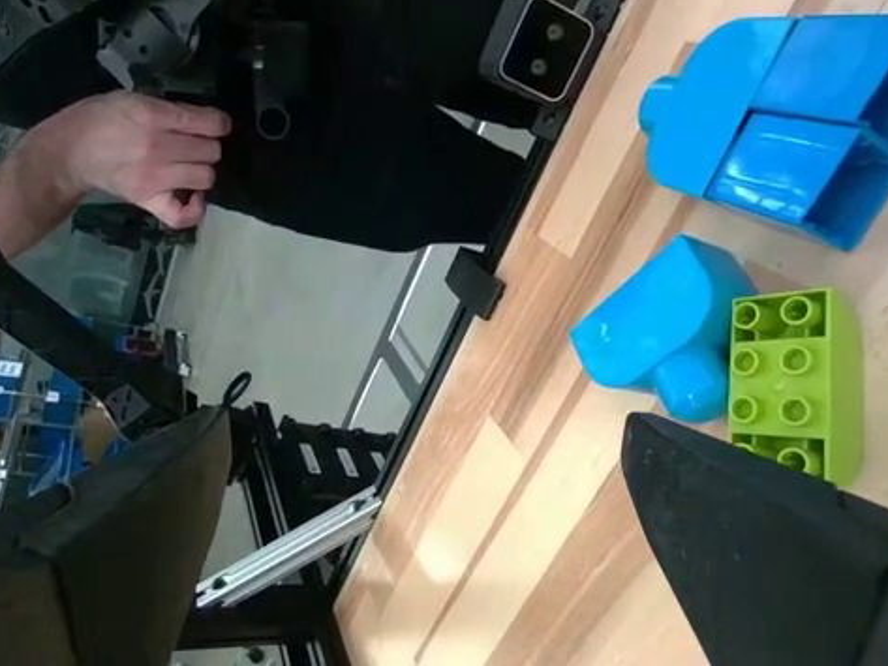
In the left-right direction, the green block is displaced from the claw by 12.3 cm right.
The green block lies ahead of the gripper tips, along the gripper axis, by 8.2 cm.
